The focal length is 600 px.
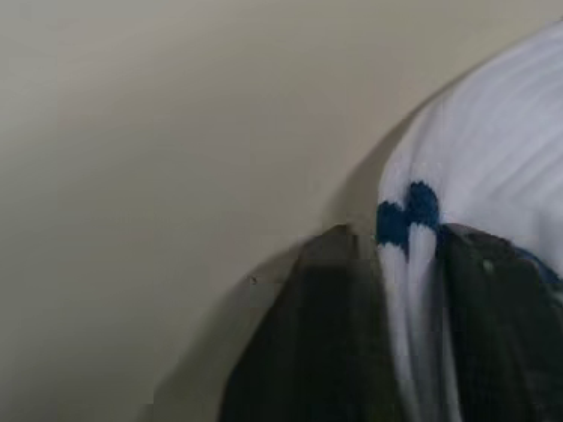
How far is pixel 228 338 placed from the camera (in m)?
0.096

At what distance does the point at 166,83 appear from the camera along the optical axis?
0.112 metres

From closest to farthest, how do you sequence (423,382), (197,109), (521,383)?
(521,383) < (423,382) < (197,109)

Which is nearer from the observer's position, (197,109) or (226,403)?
(226,403)

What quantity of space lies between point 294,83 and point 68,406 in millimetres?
69

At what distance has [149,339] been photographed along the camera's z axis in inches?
3.68

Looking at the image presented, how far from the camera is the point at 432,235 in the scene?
0.089m

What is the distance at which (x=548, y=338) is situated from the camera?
2.57 inches

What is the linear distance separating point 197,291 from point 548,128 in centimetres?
7.2

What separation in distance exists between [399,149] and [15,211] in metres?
0.063

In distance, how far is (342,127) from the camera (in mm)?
116

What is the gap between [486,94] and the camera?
111mm

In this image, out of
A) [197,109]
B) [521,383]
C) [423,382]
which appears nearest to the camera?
[521,383]

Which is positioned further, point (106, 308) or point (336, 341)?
point (106, 308)

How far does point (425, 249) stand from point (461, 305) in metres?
0.016

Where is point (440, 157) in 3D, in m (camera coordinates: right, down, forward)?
(0.028, -0.009, 0.103)

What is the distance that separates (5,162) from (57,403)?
0.127 ft

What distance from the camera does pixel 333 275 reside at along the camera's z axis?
0.077 meters

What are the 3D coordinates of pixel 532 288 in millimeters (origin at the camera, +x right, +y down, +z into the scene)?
(31, 10, 71)

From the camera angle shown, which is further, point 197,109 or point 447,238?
point 197,109

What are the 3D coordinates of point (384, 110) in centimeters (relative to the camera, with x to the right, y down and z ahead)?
(2.1, -2.1, 12.1)

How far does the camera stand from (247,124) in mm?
112
